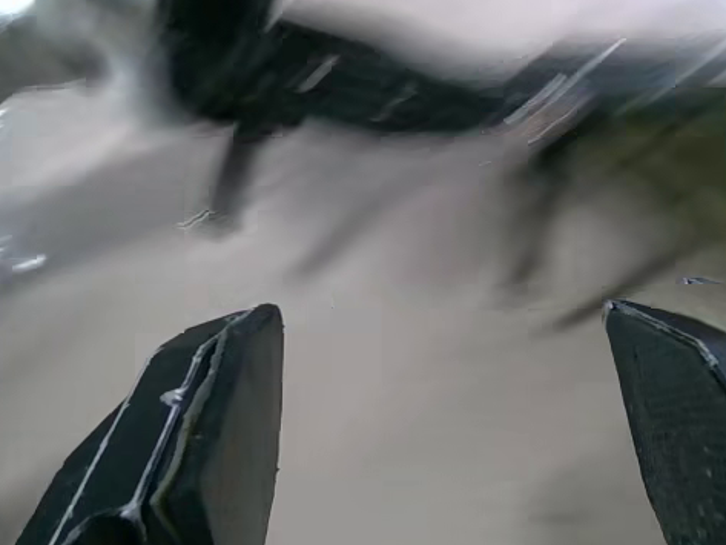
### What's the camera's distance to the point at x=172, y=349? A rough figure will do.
0.08 meters

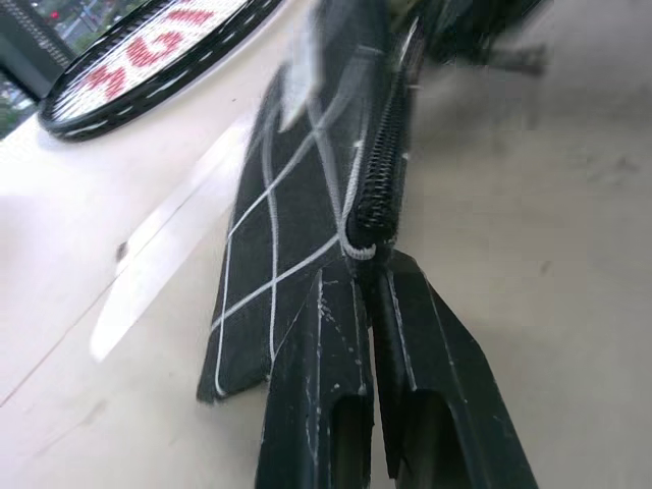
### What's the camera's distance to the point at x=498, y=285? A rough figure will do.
0.13 meters

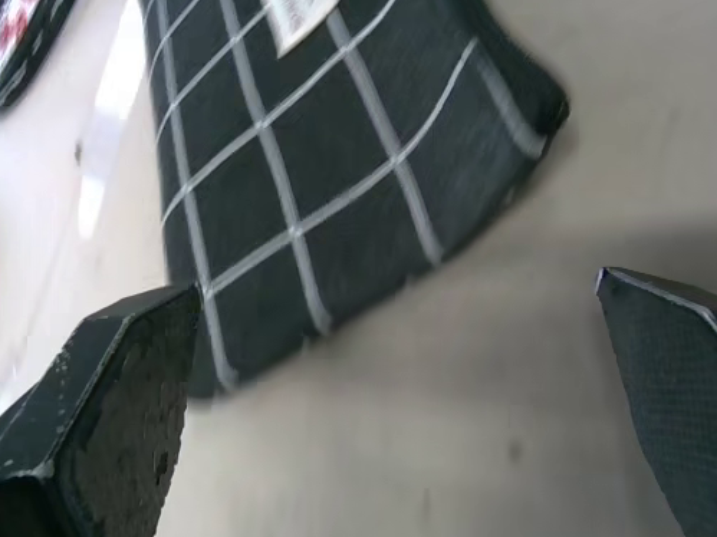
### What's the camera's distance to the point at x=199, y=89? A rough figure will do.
0.20 meters

